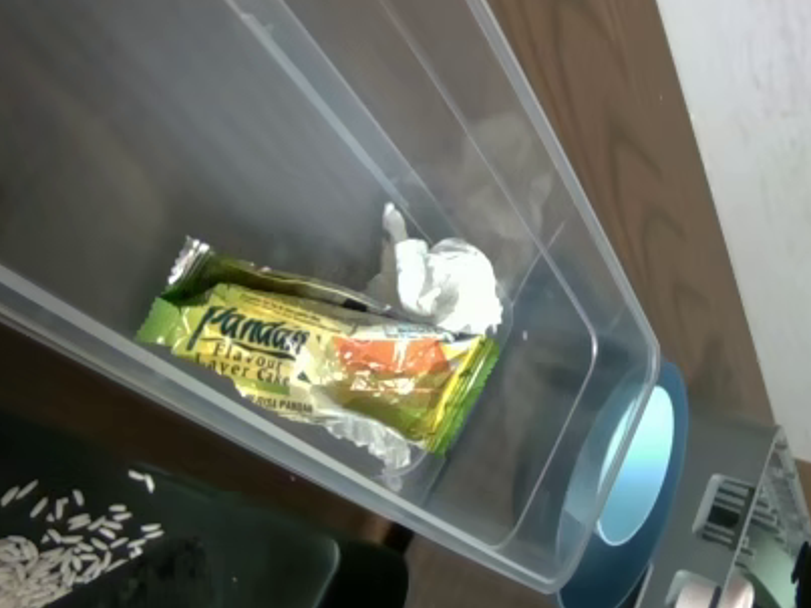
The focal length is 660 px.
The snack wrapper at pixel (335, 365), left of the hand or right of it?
I'd say left.
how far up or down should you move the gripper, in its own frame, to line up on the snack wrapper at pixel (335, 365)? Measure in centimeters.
Move 5.1 cm down.
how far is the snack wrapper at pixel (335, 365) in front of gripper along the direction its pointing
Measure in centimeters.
15.9 cm.
